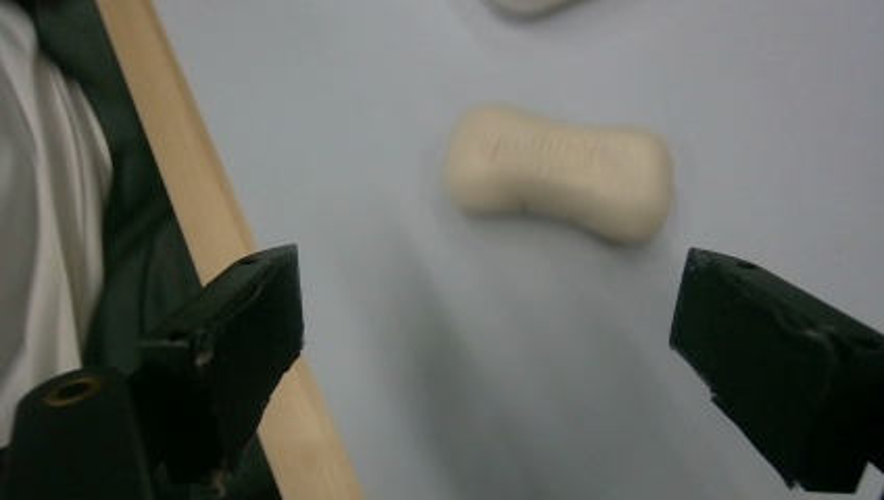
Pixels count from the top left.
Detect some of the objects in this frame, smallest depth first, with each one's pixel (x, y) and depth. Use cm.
beige soap bar: [614, 182], 17.3 cm
dark green cloth: [149, 267], 25.3 cm
white cloth: [55, 157], 25.9 cm

